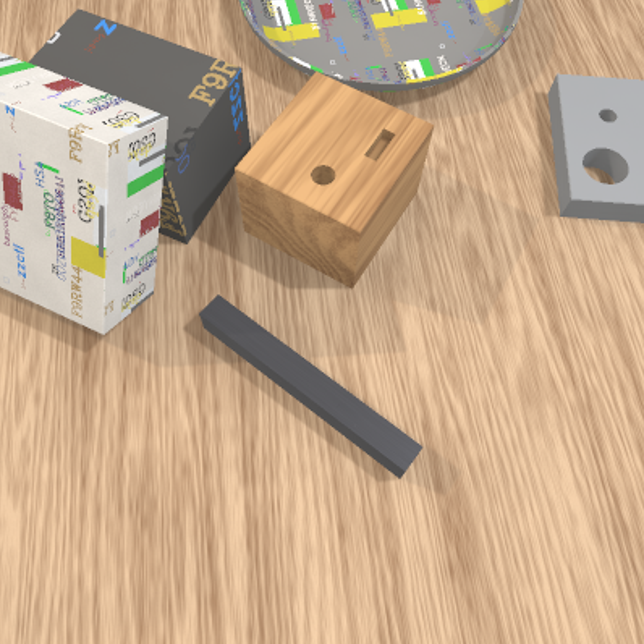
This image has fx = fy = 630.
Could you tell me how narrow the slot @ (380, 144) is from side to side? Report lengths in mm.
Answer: 6
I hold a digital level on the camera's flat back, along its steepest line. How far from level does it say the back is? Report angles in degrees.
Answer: 26
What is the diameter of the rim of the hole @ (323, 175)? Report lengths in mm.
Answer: 11
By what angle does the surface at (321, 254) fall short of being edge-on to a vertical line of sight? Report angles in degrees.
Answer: 0
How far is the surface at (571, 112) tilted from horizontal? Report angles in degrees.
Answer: 0
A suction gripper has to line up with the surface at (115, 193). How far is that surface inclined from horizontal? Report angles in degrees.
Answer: 90
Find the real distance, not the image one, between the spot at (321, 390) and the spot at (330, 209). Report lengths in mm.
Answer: 76
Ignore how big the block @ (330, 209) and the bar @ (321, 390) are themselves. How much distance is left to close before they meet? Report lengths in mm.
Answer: 42
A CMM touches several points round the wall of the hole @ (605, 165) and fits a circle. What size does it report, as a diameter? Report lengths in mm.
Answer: 23
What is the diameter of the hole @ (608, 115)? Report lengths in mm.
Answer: 9
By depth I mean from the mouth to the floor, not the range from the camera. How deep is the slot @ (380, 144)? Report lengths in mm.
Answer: 6
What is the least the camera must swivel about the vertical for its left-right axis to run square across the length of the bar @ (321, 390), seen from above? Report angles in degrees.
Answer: 54
